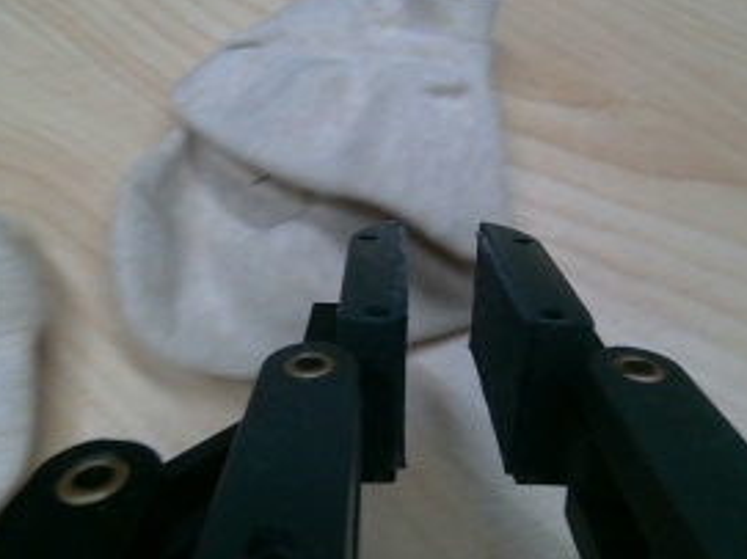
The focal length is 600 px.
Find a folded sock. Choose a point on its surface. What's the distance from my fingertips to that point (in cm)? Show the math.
Where the fingertips would meet: pixel (437, 299), depth ≈ 11.2 cm
Folded sock: pixel (345, 130), depth ≈ 13.6 cm
Ahead = object depth − fingertip depth = 13.6 − 11.2 = 2.4 cm
Right of the fingertips ≈ -1.9 cm
Down from the fingertips ≈ -3.7 cm
Distance = √(ahead² + right² + down²) = √(2.4² + (-1.9)² + (-3.7)²) = 4.8 cm
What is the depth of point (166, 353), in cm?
12.3
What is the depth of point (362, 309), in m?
0.08
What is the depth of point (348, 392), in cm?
6.6
